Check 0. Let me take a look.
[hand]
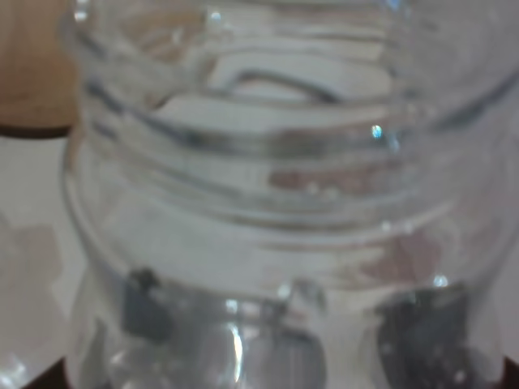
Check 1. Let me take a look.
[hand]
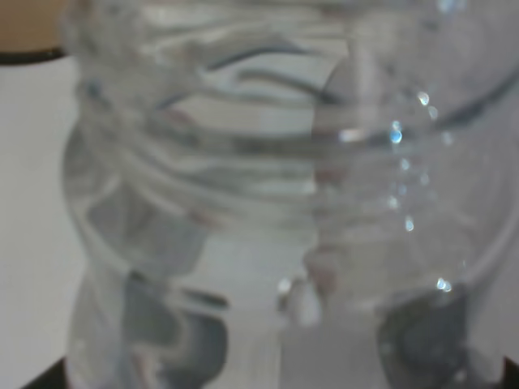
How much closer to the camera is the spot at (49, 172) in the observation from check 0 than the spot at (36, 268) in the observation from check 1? 0.033 m
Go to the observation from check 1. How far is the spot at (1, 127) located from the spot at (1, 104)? roughly 0.010 m
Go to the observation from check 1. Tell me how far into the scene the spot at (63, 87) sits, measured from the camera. roughly 0.216 m
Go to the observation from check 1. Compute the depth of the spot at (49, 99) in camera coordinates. roughly 0.212 m
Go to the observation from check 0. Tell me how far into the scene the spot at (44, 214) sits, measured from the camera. roughly 0.202 m
